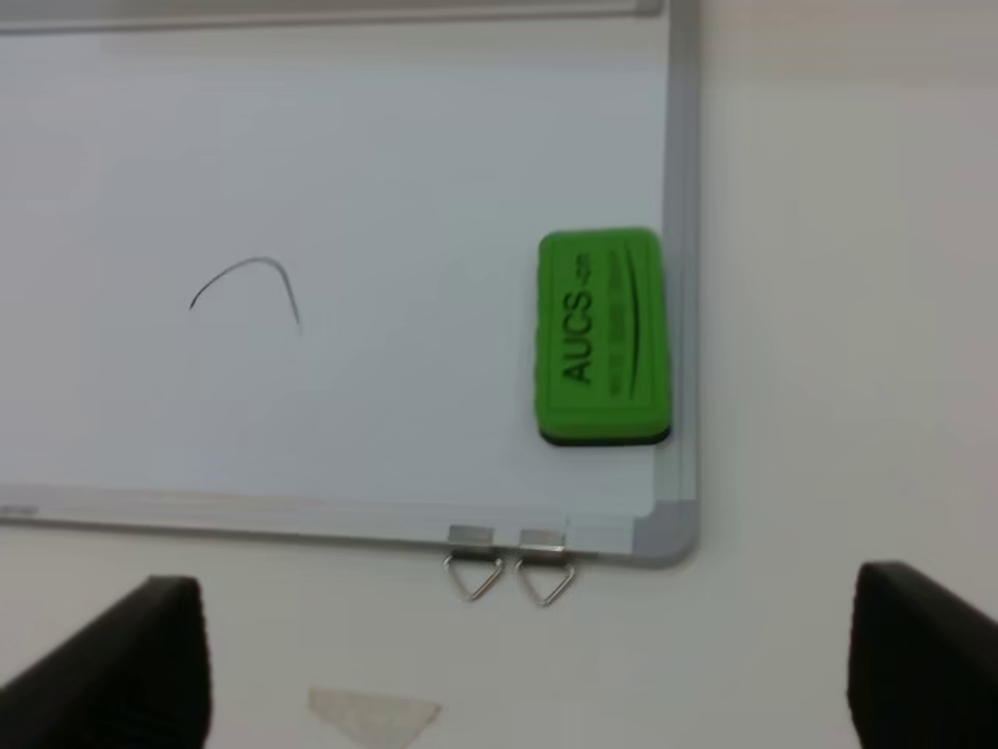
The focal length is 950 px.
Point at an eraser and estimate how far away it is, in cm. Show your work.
Position in the image: (604, 334)
Endpoints: (537, 337), (666, 337)
Size in the image = 666 - 537 = 129 px
Physical size ≈ 5.9 cm
Distance from the camera = focal length * physical size / size in the image = 950 * 5.9 / 129 = 43.4 cm
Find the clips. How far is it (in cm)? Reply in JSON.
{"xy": [543, 540], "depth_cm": 39.8}
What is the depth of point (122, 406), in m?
0.470
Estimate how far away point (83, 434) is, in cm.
46.4
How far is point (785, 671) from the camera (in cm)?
37.1
